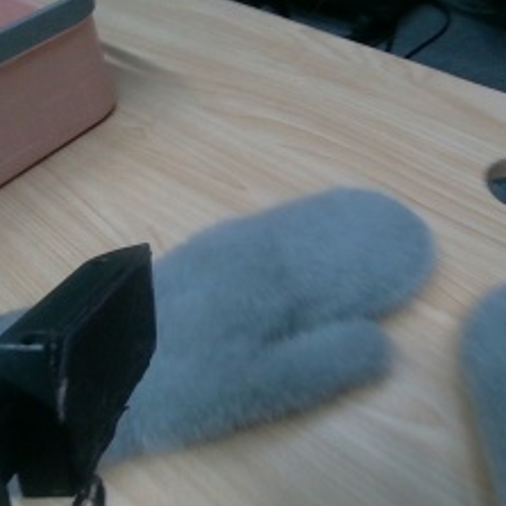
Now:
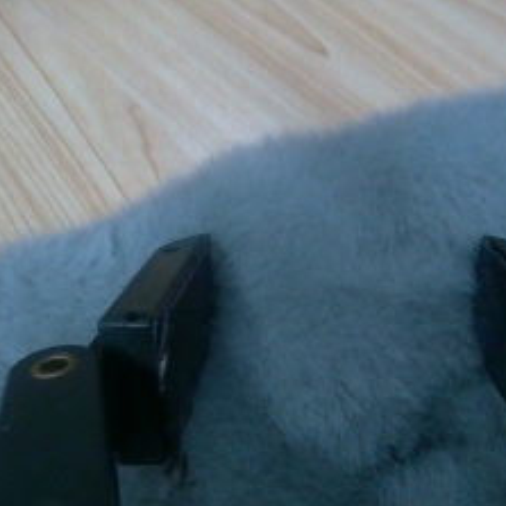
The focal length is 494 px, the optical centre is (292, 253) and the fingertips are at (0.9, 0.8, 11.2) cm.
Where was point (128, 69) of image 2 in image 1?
[146, 210]
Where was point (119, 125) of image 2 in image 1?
[144, 236]
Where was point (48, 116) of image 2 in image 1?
[108, 237]
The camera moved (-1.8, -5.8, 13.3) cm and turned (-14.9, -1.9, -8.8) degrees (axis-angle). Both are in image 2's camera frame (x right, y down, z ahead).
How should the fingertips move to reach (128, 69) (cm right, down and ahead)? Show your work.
Same point in image 1: (146, 210)
Lens distortion: small
With the camera's turn undone = (146, 210) rotated by (14.9, 1.9, 8.8) degrees = (174, 53)
Shift in x = 174 - 128 = 46 px
Pixels from centre = 174 - 292 = -118 px
Depth = (focal length * move right - pixels from centre * move ahead) / shift = (494 * (-1.8) - (-118) * 13.3) / 46 = (-889.2 - (-1569.4)) / 46 = 680.2 / 46 = 14.8 cm
Right of the camera = (x - centre x) * depth / focal length = (128 - 292) * 14.8 / 494 = -4.9 cm
Down from the camera = (y - centre y) * depth / focal length = (69 - 253) * 14.8 / 494 = -5.5 cm
Offset = (right, down, depth) - fingertips = (-4.9, -5.5, 14.8) - (0.9, 0.8, 11.2) = (-5.8, -6.3, 3.6) cm
Between the fingers? no
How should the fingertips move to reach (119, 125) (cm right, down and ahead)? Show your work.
Same point in image 1: (144, 236)
Lens distortion: small
With the camera's turn undone = (144, 236) rotated by (14.9, 1.9, 8.8) degrees = (169, 82)
Shift in x = 169 - 119 = 50 px
Pixels from centre = 169 - 292 = -123 px
Depth = (focal length * move right - pixels from centre * move ahead) / shift = (494 * (-1.8) - (-123) * 13.3) / 50 = (-889.2 - (-1635.9)) / 50 = 746.7 / 50 = 14.9 cm
Right of the camera = (x - centre x) * depth / focal length = (119 - 292) * 14.9 / 494 = -5.2 cm
Down from the camera = (y - centre y) * depth / focal length = (125 - 253) * 14.9 / 494 = -3.9 cm
Offset = (right, down, depth) - fingertips = (-5.2, -3.9, 14.9) - (0.9, 0.8, 11.2) = (-6.1, -4.7, 3.7) cm
Between the fingers? no
